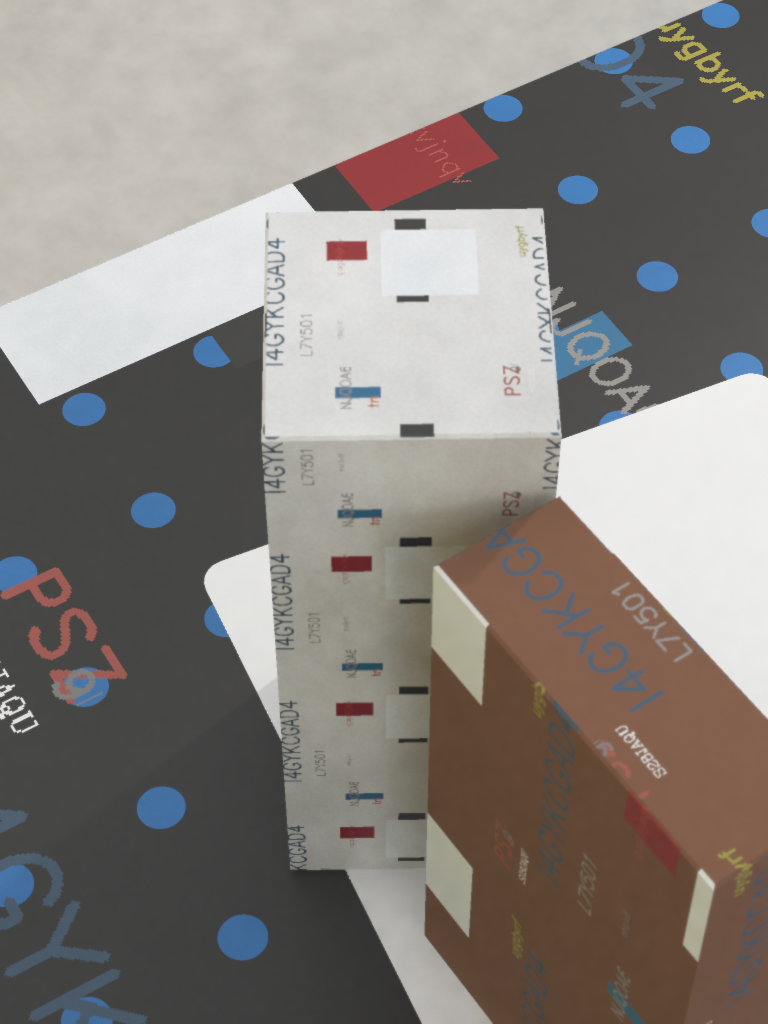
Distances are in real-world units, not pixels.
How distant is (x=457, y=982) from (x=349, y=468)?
193 millimetres

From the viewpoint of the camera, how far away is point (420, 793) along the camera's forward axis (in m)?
0.66

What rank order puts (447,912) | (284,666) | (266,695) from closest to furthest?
(284,666) < (447,912) < (266,695)

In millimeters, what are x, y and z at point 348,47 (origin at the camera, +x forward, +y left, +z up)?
(2016, 30, 390)

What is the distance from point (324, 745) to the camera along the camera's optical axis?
643 millimetres

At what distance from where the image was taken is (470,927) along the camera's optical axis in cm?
64.4

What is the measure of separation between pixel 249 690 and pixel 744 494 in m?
0.18

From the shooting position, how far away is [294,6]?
204.7 cm

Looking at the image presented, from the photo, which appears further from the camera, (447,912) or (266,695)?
(266,695)

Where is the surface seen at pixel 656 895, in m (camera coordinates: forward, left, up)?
(0.521, -0.059, -0.083)

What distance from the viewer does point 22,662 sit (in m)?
0.74

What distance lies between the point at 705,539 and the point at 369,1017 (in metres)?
0.20

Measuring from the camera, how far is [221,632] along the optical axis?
749 millimetres

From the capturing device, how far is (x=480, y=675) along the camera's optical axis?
0.55 m

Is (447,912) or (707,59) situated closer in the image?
(447,912)

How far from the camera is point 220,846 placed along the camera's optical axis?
70.3 cm

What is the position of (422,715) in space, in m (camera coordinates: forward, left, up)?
(0.632, -0.010, -0.054)

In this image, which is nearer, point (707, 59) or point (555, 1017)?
point (555, 1017)

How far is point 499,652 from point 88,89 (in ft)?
5.00

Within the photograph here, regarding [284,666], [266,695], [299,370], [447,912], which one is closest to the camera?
[299,370]

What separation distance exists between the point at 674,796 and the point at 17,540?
0.32 m

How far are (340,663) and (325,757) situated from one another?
0.05m

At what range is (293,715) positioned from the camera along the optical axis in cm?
63.1
